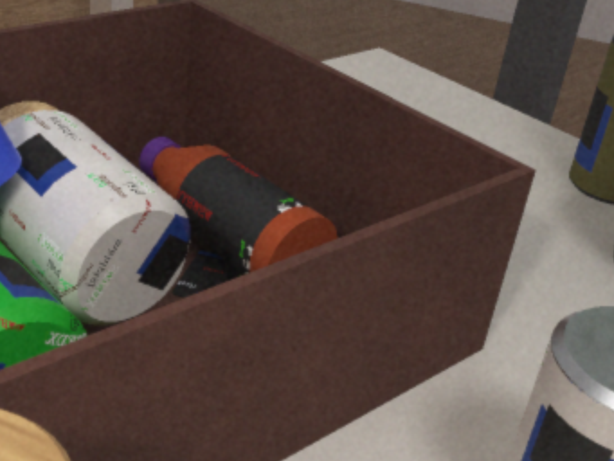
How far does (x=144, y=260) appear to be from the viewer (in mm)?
434

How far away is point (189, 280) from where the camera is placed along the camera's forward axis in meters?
0.56

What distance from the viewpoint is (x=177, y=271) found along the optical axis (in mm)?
454

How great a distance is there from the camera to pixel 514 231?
49.7cm

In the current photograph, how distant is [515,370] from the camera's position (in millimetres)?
530

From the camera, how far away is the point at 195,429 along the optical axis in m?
0.38

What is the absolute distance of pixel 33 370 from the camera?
301 millimetres

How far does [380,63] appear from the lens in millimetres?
927

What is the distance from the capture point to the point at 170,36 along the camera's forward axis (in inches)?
25.61
